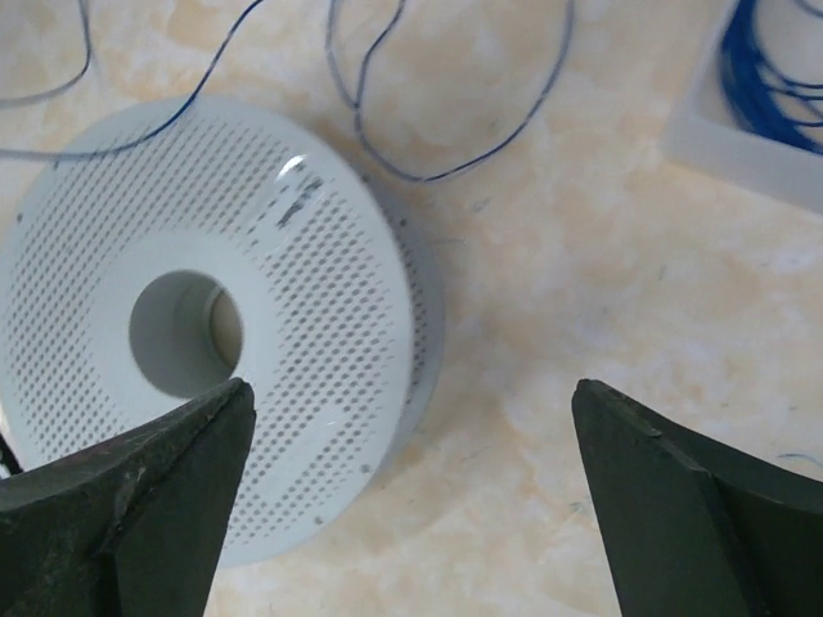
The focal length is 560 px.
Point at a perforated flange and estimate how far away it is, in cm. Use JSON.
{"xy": [232, 211], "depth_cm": 22.7}
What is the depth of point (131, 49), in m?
0.308
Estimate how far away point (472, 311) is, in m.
0.276
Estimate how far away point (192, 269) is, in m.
0.232
